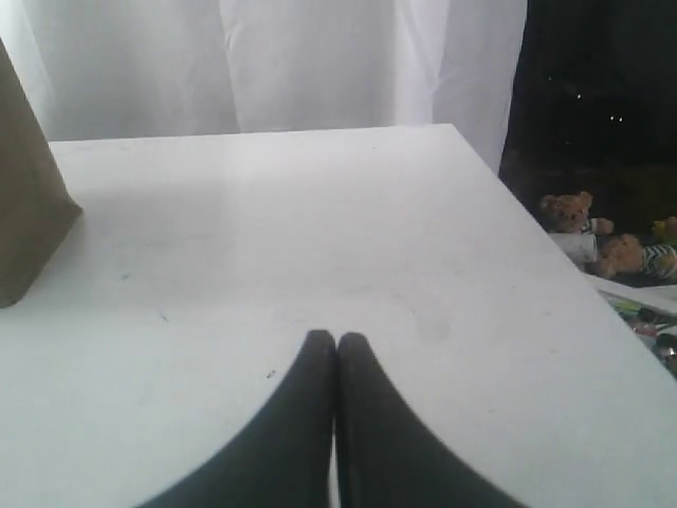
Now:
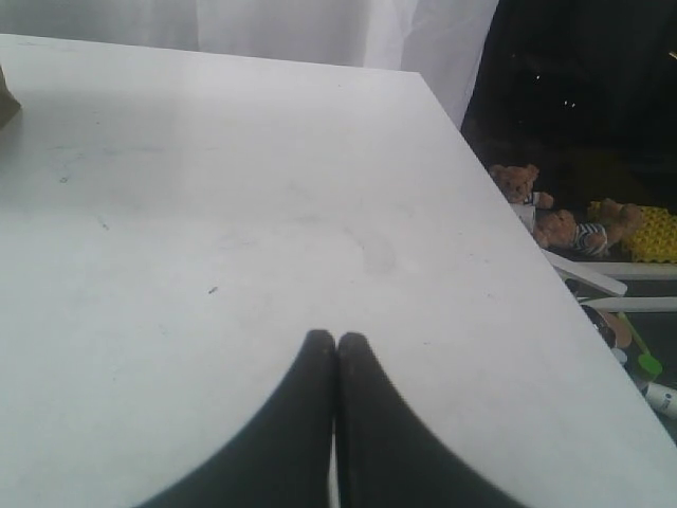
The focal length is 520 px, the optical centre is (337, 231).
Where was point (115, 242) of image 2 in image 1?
[174, 334]
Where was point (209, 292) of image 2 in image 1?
[267, 377]
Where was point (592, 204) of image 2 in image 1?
[656, 224]
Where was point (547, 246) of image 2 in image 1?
[613, 274]
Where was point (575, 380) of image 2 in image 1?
[657, 439]
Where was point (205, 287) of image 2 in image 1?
[262, 372]
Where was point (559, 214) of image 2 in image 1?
[621, 239]
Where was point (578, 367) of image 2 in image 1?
[657, 425]
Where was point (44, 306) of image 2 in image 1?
[113, 407]
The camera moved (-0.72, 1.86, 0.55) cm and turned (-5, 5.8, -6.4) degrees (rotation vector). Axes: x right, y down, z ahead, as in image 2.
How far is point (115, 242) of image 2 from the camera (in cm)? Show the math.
In image 1: (174, 334)
Lens distortion: small
With the camera's turn undone = (174, 334) rotated by (5, -5.8, 6.4) degrees = (108, 268)
Parallax in y = 268 - 242 = 26 px
Pixels from centre = 268 - 231 = 37 px
Depth = (focal length × move down - pixels from centre × move ahead) / parallax = (520 × 1.86 - 37 × 0.55) / 26 = (967.2 - 20.35) / 26 = 946.85 / 26 = 36.4 cm
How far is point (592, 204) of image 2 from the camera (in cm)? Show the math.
In image 1: (656, 224)
Lens distortion: small
With the camera's turn undone = (656, 224) rotated by (5, -5.8, 6.4) degrees = (590, 211)
Parallax in y = 211 - 204 = 7 px, too small to triangulate
Estimated depth ≈ 169.8 cm
